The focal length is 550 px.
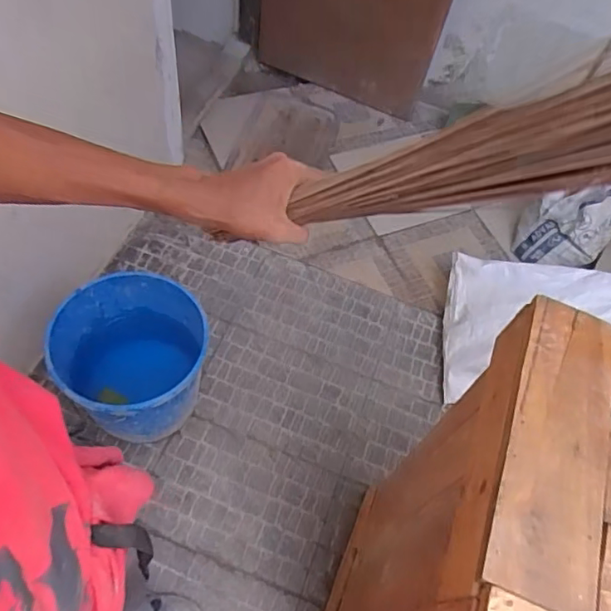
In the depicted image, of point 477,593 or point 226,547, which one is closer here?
point 477,593

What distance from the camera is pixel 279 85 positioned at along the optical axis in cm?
211.9

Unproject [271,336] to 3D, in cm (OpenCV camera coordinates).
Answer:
(-9.8, 9.1, 161.6)

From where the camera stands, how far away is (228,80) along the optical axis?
2081mm

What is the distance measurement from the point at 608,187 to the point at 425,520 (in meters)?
1.326

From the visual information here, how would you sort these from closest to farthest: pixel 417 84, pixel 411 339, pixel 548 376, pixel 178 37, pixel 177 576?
pixel 548 376
pixel 177 576
pixel 411 339
pixel 417 84
pixel 178 37

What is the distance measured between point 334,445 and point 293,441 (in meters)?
0.110

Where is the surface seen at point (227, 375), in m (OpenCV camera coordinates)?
(-0.218, 0.195, 1.532)

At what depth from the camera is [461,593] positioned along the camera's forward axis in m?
0.512

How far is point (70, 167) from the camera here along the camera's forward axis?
1.435 feet

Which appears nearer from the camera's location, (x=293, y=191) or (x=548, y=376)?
(x=293, y=191)

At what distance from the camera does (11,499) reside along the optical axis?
315mm

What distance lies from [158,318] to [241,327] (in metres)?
0.314

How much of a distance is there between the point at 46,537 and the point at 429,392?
1.332 m

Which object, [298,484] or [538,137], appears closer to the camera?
[538,137]

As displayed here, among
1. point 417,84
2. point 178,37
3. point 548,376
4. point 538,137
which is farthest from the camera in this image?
point 178,37

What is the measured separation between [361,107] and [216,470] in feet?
4.570

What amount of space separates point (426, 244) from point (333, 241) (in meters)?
0.351

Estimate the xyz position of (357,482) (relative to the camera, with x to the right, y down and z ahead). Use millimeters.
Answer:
(133, 455, 1417)

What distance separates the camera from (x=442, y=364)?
64.25 inches

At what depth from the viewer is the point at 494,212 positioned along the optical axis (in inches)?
73.19

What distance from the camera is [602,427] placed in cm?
56.7

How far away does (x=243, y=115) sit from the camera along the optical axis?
6.711 ft
